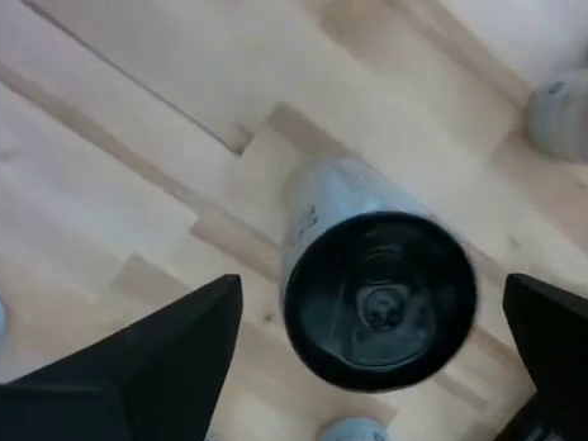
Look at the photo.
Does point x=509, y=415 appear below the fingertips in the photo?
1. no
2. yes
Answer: 2.
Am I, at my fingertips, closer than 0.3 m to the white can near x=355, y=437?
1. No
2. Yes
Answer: 2.
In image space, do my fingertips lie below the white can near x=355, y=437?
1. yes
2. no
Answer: 2.
